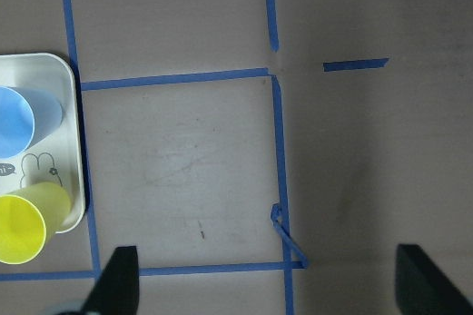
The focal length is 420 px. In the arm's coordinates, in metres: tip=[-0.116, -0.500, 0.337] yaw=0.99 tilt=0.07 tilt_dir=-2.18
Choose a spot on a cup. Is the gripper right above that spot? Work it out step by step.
Cup: at (17, 223)
Going straight down, the gripper lands at: (266, 117)
Error right in the picture ≈ -0.287 m
Error up in the picture ≈ -0.119 m
Picture right, in the arm's axes = (cos(yaw), sin(yaw)) = (cos(0.99), sin(0.99)) = (0.549, 0.836)
Picture up, in the arm's axes = (-sin(yaw), cos(yaw)) = (-0.836, 0.549)
Move = error right * picture right + error up * picture up = -0.287 * (0.549, 0.836) + (-0.119) * (-0.836, 0.549) = (-0.058, -0.305) m
Goal = tip + move = (-0.116, -0.500) + (-0.058, -0.305) = (-0.174, -0.805) m
Distance to move = sqrt((-0.058)^2 + (-0.305)^2) = 0.310 m
Lined up (within 0.02 m)? 0.310 >= 0.02, so no
